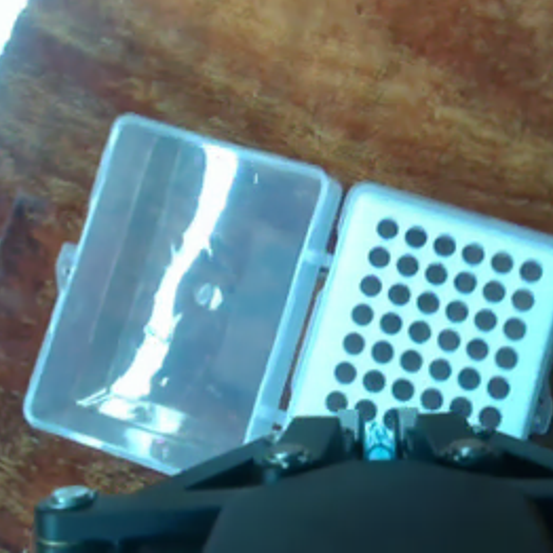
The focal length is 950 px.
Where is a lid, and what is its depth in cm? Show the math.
Position in the image: (174, 330)
Opposite edges: (135, 462), (236, 146)
Span in pixels = sqrt((236 - 135)^2 + (462 - 146)^2) = 332 px
Actual span: about 13.2 cm
Depth = focal length * actual span / span in pixels = 950 * 13.2 / 332 = 37.8 cm
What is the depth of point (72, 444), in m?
0.388
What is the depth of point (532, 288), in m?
0.330
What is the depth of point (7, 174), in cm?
39.5
